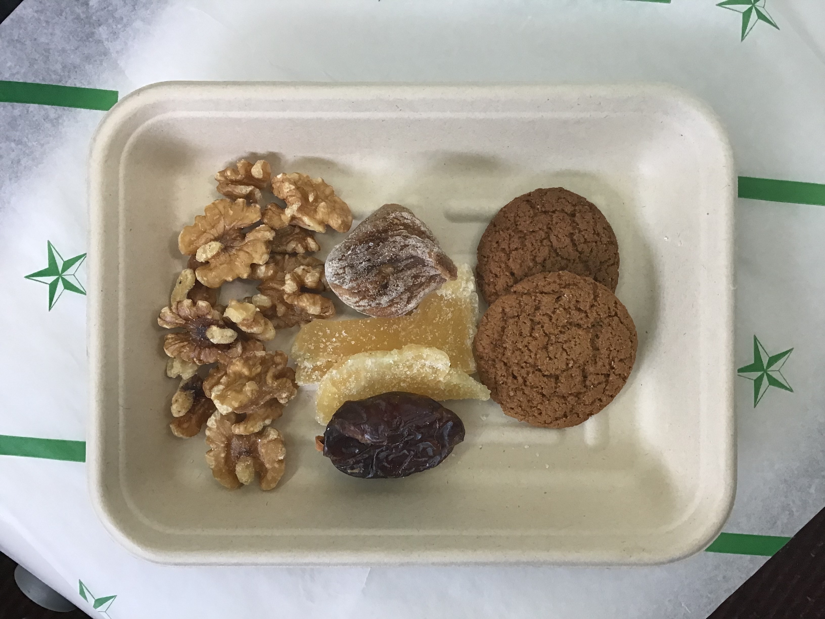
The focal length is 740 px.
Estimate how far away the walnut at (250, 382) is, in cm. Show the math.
Edge pixels: (204, 391), (294, 371)
Actual size ≈ 3.0 cm
Apparent size = √((294 − 204)² + (391 − 371)²) = 92 px
Distance from the camera = focal length × actual size / apparent size = 740 × 3.0 / 92 = 24.1 cm
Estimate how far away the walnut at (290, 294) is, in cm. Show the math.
Edge pixels: (252, 302), (332, 303)
Actual size ≈ 2.7 cm
Apparent size = √((332 − 252)² + (303 − 302)²) = 80 px
Distance from the camera = focal length × actual size / apparent size = 740 × 2.7 / 80 = 25.0 cm
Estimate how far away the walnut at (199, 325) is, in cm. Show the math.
Edge pixels: (163, 345), (242, 346)
Actual size ≈ 2.6 cm
Apparent size = √((242 − 163)² + (346 − 345)²) = 79 px
Distance from the camera = focal length × actual size / apparent size = 740 × 2.6 / 79 = 24.4 cm
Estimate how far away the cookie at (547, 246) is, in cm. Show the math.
Edge pixels: (477, 247), (618, 246)
Actual size ≈ 4.8 cm
Apparent size = √((618 − 477)² + (247 − 246)²) = 141 px
Distance from the camera = focal length × actual size / apparent size = 740 × 4.8 / 141 = 25.2 cm
